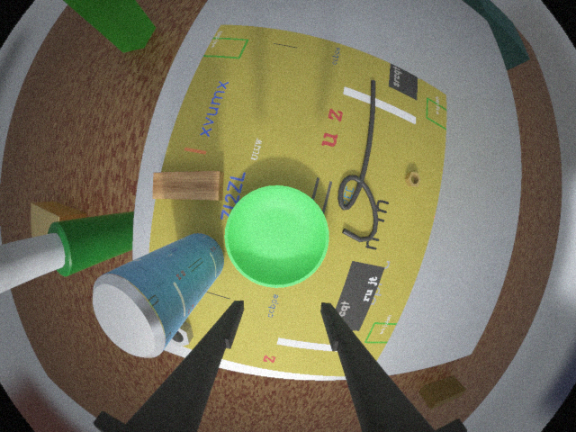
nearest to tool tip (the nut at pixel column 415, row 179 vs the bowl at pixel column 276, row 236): the bowl
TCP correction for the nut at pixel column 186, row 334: 5 inches to the left, 4 inches down
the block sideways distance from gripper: 4 inches to the left
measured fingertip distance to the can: 3 inches
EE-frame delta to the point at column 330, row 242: 2 inches to the right, 1 inch up, 4 inches forward
